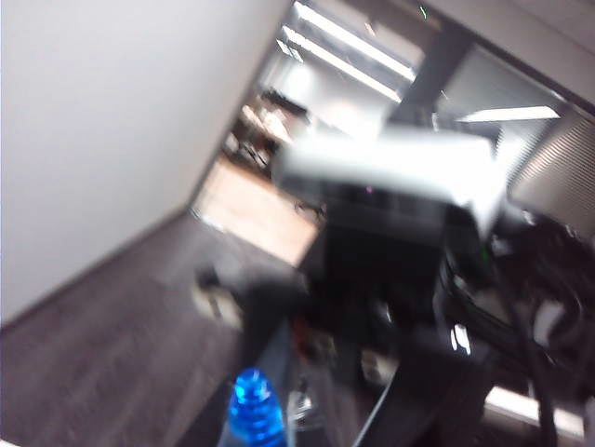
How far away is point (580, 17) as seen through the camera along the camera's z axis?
168.2cm

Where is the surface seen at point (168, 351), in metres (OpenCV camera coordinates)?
(-0.462, 0.428, 1.432)

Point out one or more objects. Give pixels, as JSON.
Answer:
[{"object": "slim clear-barrelled pen", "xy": [253, 410]}]

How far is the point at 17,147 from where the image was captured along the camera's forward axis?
836 mm

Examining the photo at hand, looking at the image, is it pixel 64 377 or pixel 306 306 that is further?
pixel 64 377

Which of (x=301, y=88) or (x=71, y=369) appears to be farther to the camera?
(x=301, y=88)

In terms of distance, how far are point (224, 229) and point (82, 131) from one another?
147.7cm

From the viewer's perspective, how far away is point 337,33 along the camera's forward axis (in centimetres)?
216.7

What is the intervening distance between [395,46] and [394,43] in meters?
0.016

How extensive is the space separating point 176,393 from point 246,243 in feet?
4.094

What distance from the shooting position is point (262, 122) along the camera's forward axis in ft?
8.017

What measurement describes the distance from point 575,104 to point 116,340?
2.100 meters

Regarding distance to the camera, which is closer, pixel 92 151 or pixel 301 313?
pixel 301 313

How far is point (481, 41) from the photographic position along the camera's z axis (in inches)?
76.41

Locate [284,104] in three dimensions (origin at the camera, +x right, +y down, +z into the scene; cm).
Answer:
(-12.1, -67.7, 238.7)

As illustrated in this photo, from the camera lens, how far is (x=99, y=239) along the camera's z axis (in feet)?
4.590

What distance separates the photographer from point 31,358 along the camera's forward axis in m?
1.157

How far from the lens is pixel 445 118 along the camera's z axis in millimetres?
151
